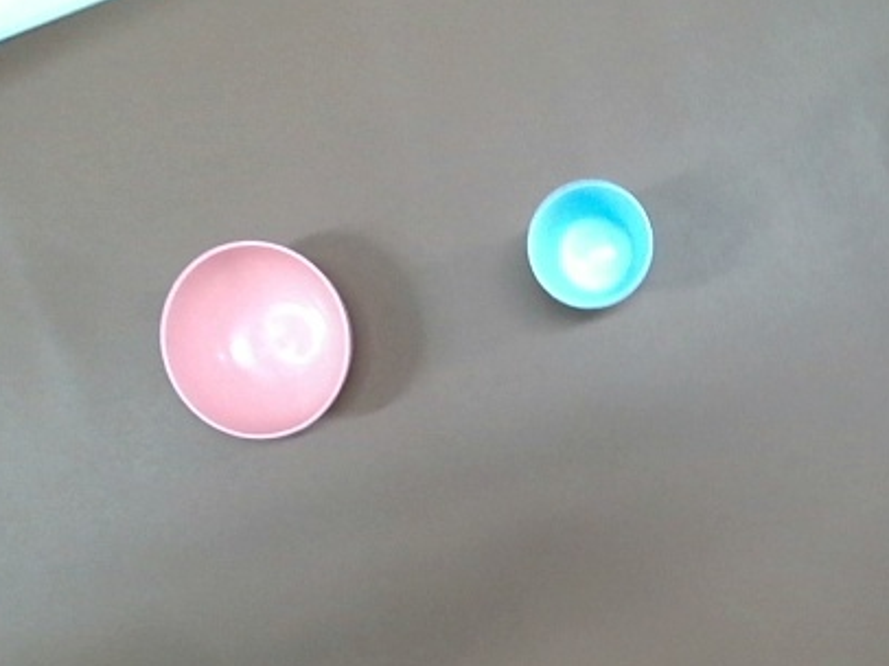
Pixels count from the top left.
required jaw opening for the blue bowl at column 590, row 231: 8.2 cm
